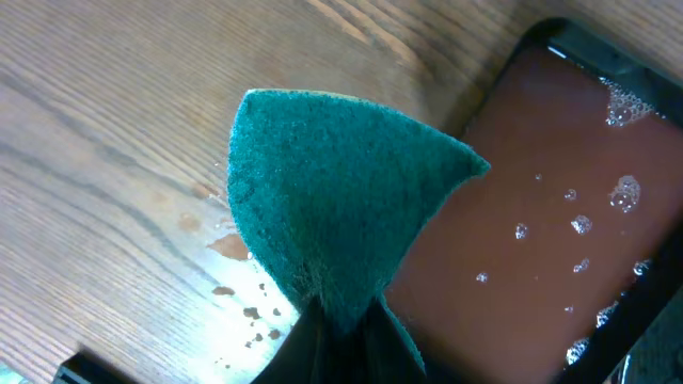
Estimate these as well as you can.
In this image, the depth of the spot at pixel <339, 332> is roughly 8.2 centimetres.
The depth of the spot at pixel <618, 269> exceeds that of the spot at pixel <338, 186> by 18.2 centimetres.
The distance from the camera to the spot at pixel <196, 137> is 30.6 centimetres.
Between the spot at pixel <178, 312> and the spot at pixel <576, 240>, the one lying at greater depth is the spot at pixel <178, 312>.
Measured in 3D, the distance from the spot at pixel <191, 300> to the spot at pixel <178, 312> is 1.8 centimetres.
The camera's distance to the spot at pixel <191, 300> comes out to 32.0 centimetres.
